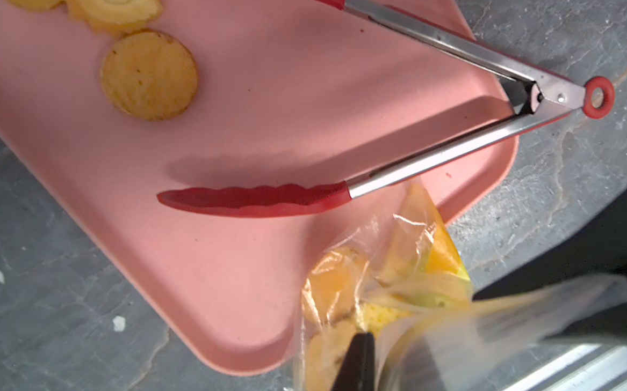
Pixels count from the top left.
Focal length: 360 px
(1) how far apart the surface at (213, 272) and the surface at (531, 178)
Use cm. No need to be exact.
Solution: 20 centimetres
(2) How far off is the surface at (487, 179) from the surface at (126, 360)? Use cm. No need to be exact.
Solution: 23 centimetres
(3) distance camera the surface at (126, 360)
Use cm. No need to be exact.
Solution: 23 centimetres
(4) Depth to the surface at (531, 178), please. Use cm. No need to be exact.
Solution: 22 centimetres
